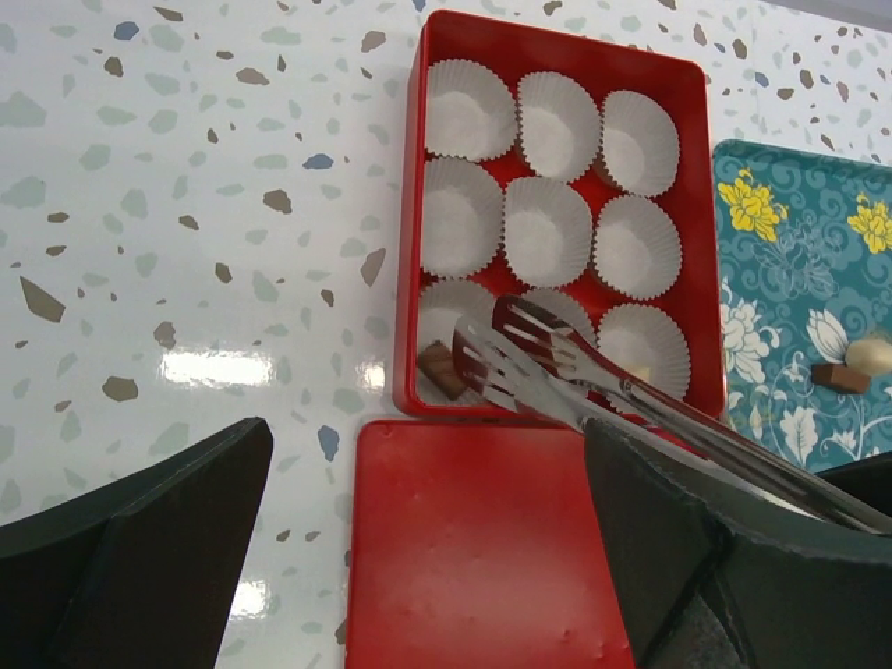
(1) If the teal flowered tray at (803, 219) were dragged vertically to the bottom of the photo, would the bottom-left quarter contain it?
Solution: no
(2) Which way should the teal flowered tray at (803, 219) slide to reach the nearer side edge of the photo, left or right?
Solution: right
